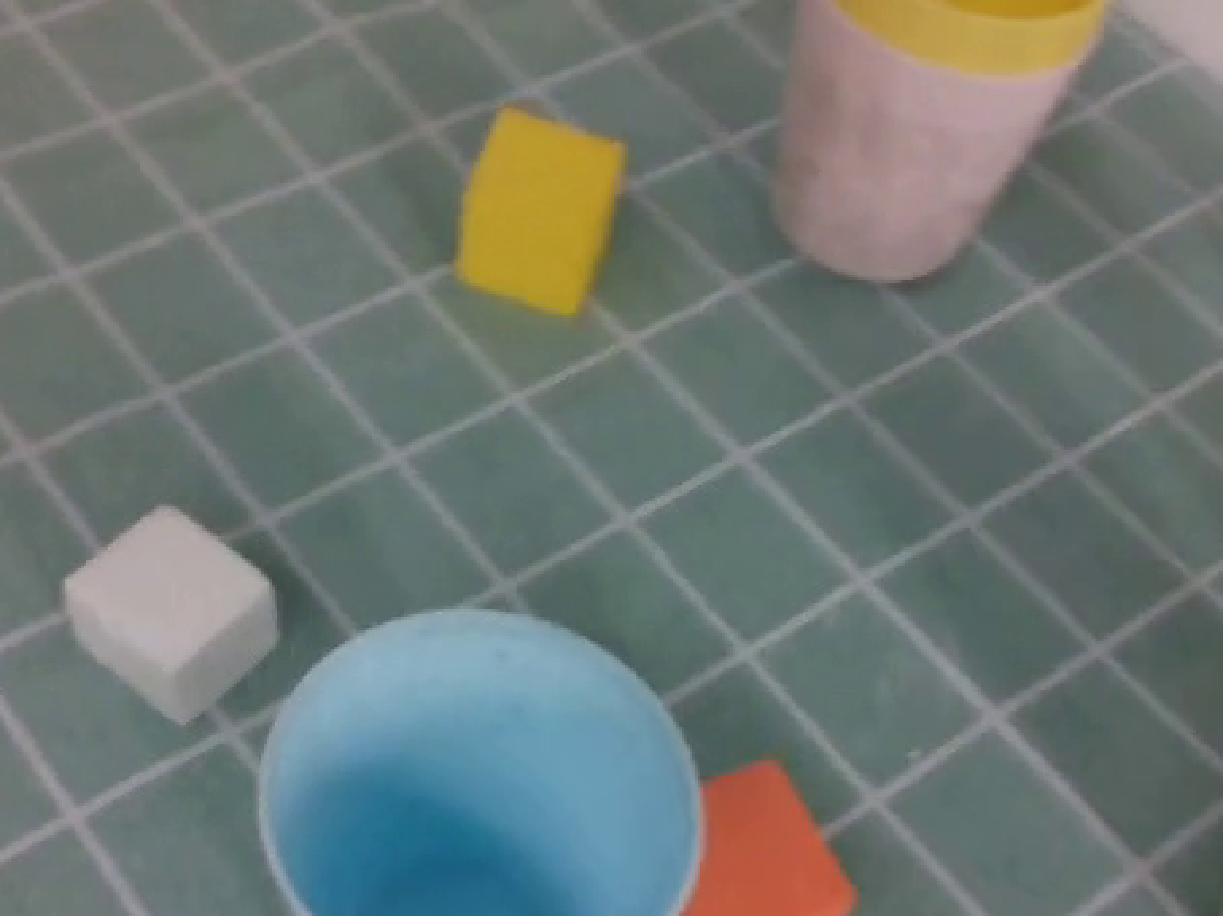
Ignore everything else; how wide is the yellow cube near x=542, y=187? In centimetres, please.

4.0 cm.

What's the distance to the yellow cube near x=542, y=187 from the camera position? In centimetres, please.

43.6 cm.

How far into the scene is the light blue cup near x=483, y=796, counting from the camera? In centimetres, please.

34.3 cm.

